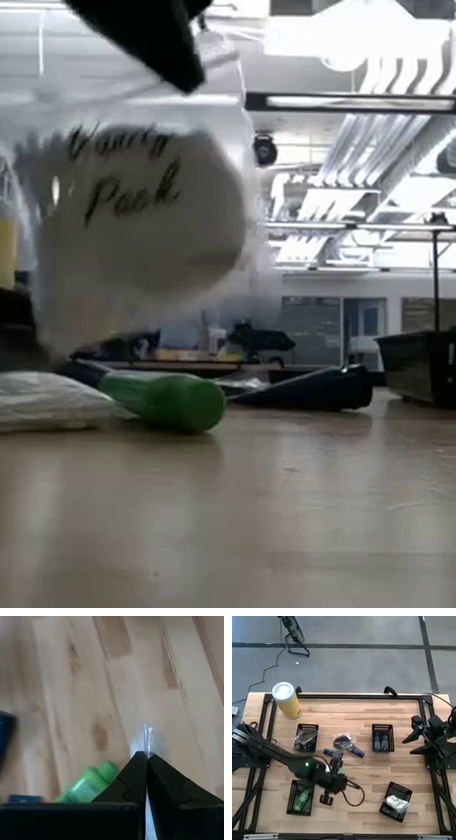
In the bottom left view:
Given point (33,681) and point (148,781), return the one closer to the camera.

Point (148,781).

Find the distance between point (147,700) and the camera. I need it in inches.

10.1 inches.

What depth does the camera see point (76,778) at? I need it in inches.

10.1 inches.

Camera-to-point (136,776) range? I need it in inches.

3.0 inches.

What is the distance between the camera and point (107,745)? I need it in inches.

10.1 inches.

